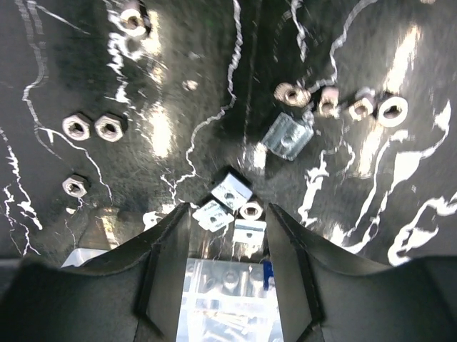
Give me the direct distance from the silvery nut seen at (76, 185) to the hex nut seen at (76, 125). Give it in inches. From the silvery nut seen at (76, 185) to the hex nut seen at (76, 125) it is 1.7 inches.
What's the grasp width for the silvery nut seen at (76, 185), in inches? The estimated width of the silvery nut seen at (76, 185) is 0.5 inches.
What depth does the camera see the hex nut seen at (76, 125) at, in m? Looking through the camera, the hex nut seen at (76, 125) is about 0.151 metres away.
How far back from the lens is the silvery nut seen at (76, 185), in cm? The distance between the lens and the silvery nut seen at (76, 185) is 17.5 centimetres.
